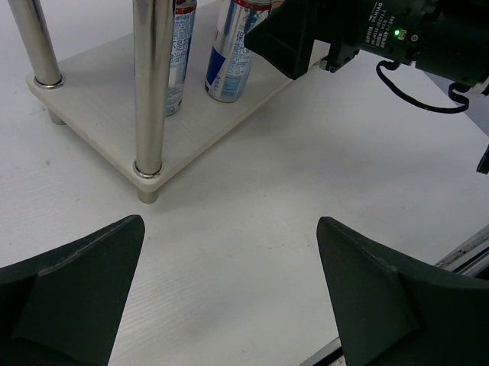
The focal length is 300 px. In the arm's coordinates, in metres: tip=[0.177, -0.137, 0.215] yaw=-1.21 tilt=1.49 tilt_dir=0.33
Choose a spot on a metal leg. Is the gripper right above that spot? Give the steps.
Metal leg: at (27, 13)
Going straight down, the gripper lands at: (184, 308)
Gap right in the picture ≈ -0.166 m
Gap up in the picture ≈ 0.182 m
Picture right, in the arm's axes = (cos(yaw), sin(yaw)) = (cos(-1.21), sin(-1.21)) = (0.353, -0.936)
Picture up, in the arm's axes = (-sin(yaw), cos(yaw)) = (0.936, 0.353)
Move = gap right · picture right + gap up · picture up = -0.166 · (0.353, -0.936) + 0.182 · (0.936, 0.353) = (0.112, 0.220) m
Goal = tip + move = (0.177, -0.137) + (0.112, 0.220) = (0.289, 0.083) m
Length of the move = √(0.112² + 0.220²) = 0.247 m
Lined up (within 0.02 m)? 0.247 ≥ 0.02, so no
